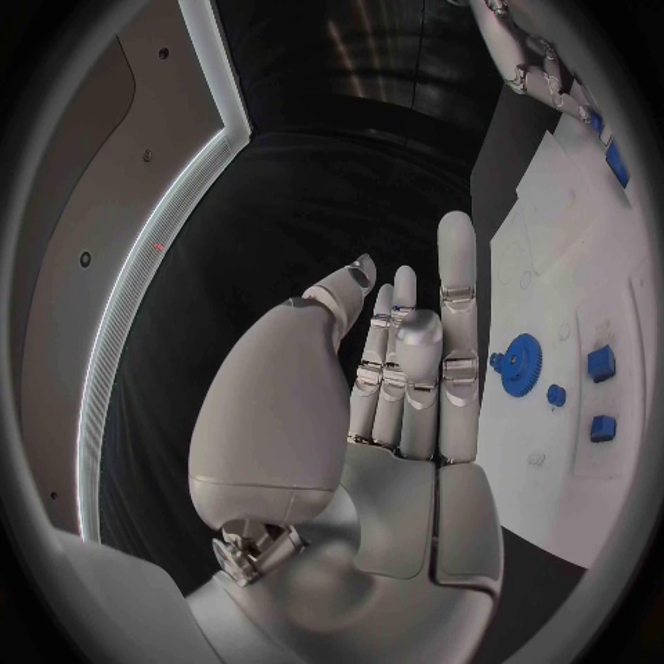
[request] How far from the camera would you say the point at (465,170) is in mm? A rough figure will do.
[reply] About 685mm.
[request] What's the depth to the point at (205,343) in mm? A rough figure will do.
[reply] About 656mm.
[request] Is the point at (408,144) or is the point at (390,246) the farther one from the camera?
[reply] The point at (408,144).
[request] How long would a straight line from the point at (498,356) to the point at (390,246) be in mm? A rough figure will do.
[reply] About 523mm.
[request] which is deeper the point at (498,356) or the point at (262,130)
[reply] The point at (262,130).
[request] What distance is the point at (374,170) from the camera at in mm? A rough figure will do.
[reply] About 779mm.
